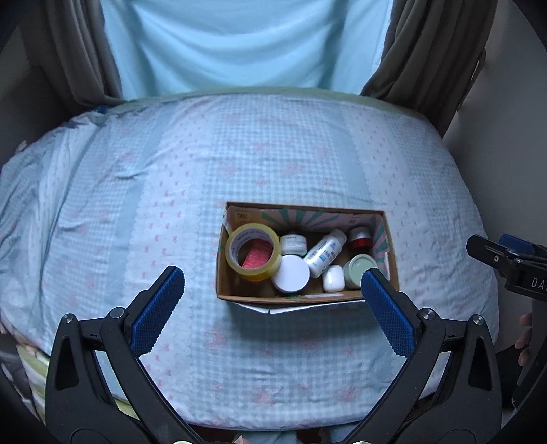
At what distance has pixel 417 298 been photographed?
37.2 cm

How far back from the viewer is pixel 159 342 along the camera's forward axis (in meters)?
0.311

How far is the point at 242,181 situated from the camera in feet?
1.625

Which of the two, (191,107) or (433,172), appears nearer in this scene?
(433,172)

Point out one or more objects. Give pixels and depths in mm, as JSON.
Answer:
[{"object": "red jar", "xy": [359, 238], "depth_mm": 398}, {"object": "white-lidded jar", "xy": [290, 273], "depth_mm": 353}, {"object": "yellow tape roll", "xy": [252, 251], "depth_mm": 378}, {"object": "green-lidded jar", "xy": [359, 268], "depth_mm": 374}, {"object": "small white case", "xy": [333, 278], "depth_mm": 373}, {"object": "small white jar", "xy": [293, 243], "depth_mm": 380}]

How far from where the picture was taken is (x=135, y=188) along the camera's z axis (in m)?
0.474

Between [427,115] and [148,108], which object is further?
[427,115]

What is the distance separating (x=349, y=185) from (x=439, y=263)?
0.327 m

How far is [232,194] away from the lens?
479mm

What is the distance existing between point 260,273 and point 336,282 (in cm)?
15.2

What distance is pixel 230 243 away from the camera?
349 mm

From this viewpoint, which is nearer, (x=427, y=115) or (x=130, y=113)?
(x=130, y=113)

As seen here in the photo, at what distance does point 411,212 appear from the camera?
480 millimetres

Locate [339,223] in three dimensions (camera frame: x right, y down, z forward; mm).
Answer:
(130, 28, 407)

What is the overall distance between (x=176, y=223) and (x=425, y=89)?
1081mm

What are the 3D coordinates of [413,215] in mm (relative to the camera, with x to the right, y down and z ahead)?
(371, 16, 476)

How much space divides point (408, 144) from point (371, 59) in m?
0.499

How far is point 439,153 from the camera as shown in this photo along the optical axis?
0.599m
